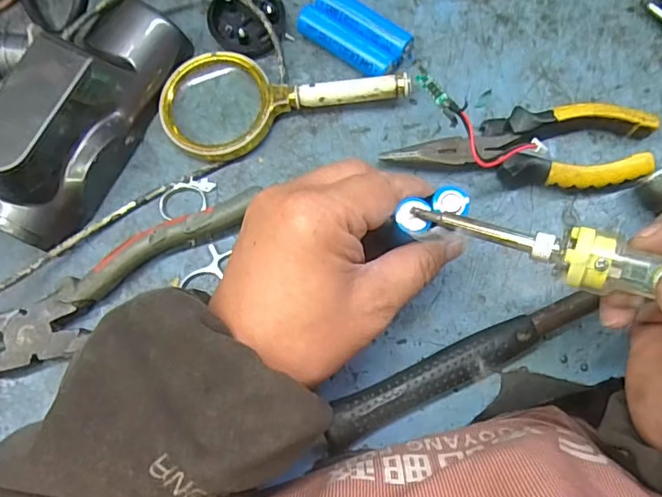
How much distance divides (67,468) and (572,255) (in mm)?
215

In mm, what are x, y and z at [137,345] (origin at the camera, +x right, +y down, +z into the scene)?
(-82, 41, 226)

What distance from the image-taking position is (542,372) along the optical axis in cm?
29.3

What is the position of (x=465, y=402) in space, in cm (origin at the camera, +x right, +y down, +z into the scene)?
(7.6, 8.7, 28.9)

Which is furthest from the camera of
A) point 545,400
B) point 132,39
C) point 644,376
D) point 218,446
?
point 132,39

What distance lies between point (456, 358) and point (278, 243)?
0.123 meters

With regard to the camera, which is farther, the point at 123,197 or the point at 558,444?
the point at 123,197

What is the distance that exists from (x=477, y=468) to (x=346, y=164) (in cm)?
15.1

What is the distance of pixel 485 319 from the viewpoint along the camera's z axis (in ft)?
0.984

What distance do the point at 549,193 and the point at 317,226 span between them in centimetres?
17.3

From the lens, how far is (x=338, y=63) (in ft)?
1.125

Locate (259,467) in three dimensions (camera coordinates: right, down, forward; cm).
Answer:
(-2.9, 9.0, 21.3)

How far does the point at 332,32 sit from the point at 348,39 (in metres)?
0.011

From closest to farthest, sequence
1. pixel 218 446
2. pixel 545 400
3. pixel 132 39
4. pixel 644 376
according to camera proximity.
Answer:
pixel 218 446
pixel 644 376
pixel 545 400
pixel 132 39

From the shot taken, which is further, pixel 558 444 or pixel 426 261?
pixel 426 261

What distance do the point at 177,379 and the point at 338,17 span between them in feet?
0.775

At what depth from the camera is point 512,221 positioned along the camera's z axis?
315 millimetres

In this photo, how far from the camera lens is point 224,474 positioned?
0.676 feet

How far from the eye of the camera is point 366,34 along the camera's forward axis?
32.7 cm

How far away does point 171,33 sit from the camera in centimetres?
33.6

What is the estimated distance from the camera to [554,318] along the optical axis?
28.3 cm

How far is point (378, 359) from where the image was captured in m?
0.297
